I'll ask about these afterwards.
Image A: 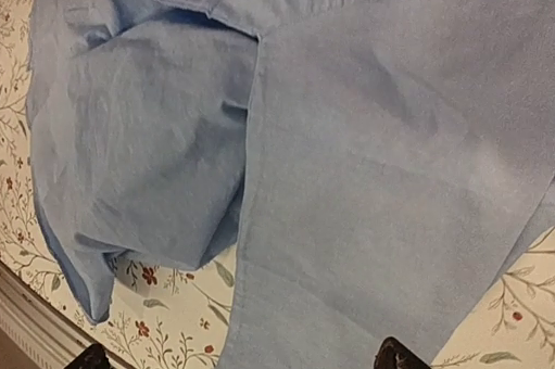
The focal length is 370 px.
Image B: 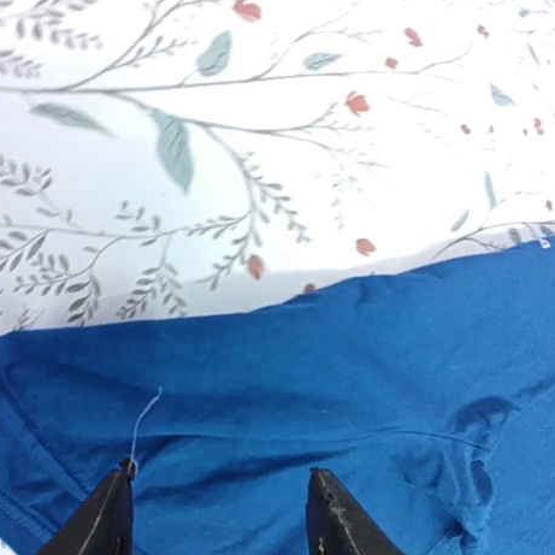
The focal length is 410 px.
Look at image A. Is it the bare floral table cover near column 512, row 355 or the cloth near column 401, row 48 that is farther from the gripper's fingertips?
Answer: the bare floral table cover
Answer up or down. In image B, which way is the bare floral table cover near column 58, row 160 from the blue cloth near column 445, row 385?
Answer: up
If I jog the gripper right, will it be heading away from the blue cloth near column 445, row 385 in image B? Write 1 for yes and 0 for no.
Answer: 0
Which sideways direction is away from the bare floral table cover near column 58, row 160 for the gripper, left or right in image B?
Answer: right
